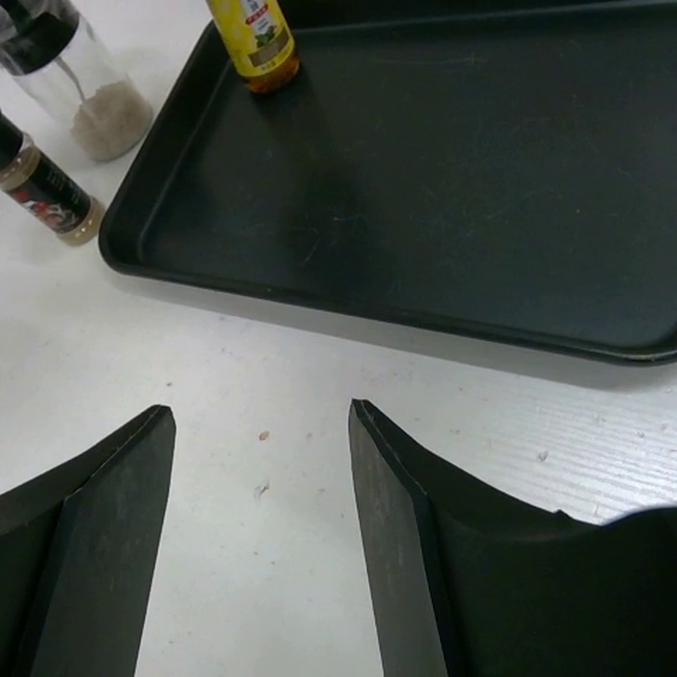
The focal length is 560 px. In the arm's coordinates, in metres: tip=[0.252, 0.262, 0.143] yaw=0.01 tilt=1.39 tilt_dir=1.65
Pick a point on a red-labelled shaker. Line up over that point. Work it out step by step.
Red-labelled shaker: at (30, 175)
Where the gripper would land: (376, 507)
Gap right in the picture ~ -0.181 m
Gap up in the picture ~ 0.207 m
Picture right, in the arm's axes = (cos(yaw), sin(yaw)) = (cos(0.01), sin(0.01)) = (1.000, 0.010)
Picture up, in the arm's axes = (-sin(yaw), cos(yaw)) = (-0.010, 1.000)
Move = gap right * picture right + gap up * picture up = -0.181 * (1.000, 0.010) + 0.207 * (-0.010, 1.000) = (-0.183, 0.205) m
New position = tip + move = (0.252, 0.262) + (-0.183, 0.205) = (0.069, 0.467) m
Length of the move = sqrt((-0.183)**2 + 0.205**2) = 0.275 m
Lined up before moving (within 0.02 m)? 0.275 >= 0.02, so no
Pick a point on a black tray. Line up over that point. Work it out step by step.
Black tray: at (432, 198)
Where the gripper would land: (376, 507)
Gap right in the picture ~ 0.050 m
Gap up in the picture ~ 0.160 m
Picture right, in the arm's axes = (cos(yaw), sin(yaw)) = (cos(0.01), sin(0.01)) = (1.000, 0.010)
Picture up, in the arm's axes = (-sin(yaw), cos(yaw)) = (-0.010, 1.000)
Move = gap right * picture right + gap up * picture up = 0.050 * (1.000, 0.010) + 0.160 * (-0.010, 1.000) = (0.048, 0.161) m
New position = tip + move = (0.252, 0.262) + (0.048, 0.161) = (0.300, 0.423) m
Length of the move = sqrt(0.048**2 + 0.161**2) = 0.168 m
Lined up before moving (within 0.02 m)? 0.168 >= 0.02, so no
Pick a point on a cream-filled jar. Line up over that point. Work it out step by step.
Cream-filled jar: at (68, 74)
Where the gripper would land: (376, 507)
Gap right in the picture ~ -0.158 m
Gap up in the picture ~ 0.282 m
Picture right, in the arm's axes = (cos(yaw), sin(yaw)) = (cos(0.01), sin(0.01)) = (1.000, 0.010)
Picture up, in the arm's axes = (-sin(yaw), cos(yaw)) = (-0.010, 1.000)
Move = gap right * picture right + gap up * picture up = -0.158 * (1.000, 0.010) + 0.282 * (-0.010, 1.000) = (-0.161, 0.280) m
New position = tip + move = (0.252, 0.262) + (-0.161, 0.280) = (0.091, 0.542) m
Length of the move = sqrt((-0.161)**2 + 0.280**2) = 0.323 m
Lined up before moving (within 0.02 m)? 0.323 >= 0.02, so no
